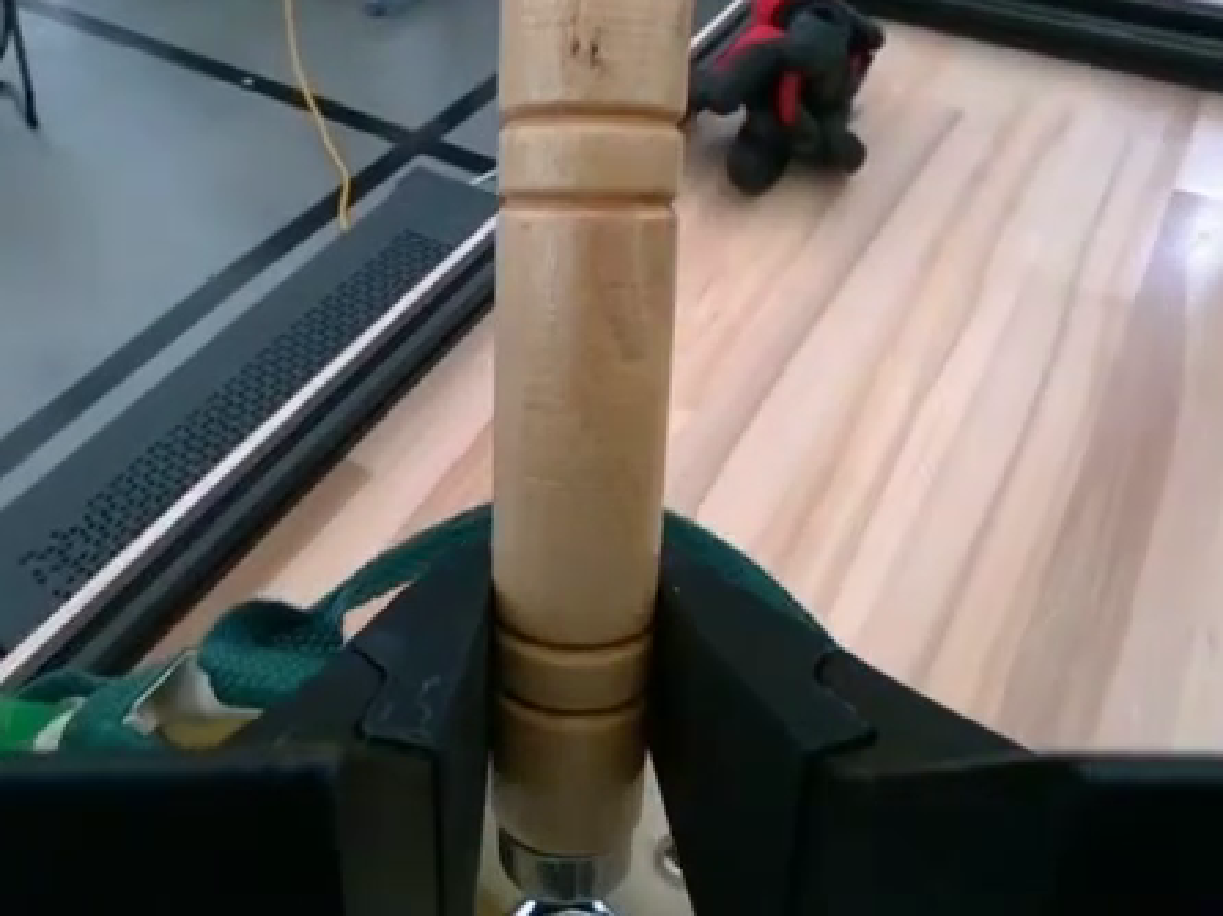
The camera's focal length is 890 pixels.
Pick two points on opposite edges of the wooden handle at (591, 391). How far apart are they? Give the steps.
Actual size ≈ 1.6 cm
Endpoints: (496, 389), (666, 393)
Size in the image = √((666 − 496)² + (393 − 389)²) = 170 px
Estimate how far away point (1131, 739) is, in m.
0.273
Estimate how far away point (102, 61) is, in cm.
240.9
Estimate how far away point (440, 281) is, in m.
0.404
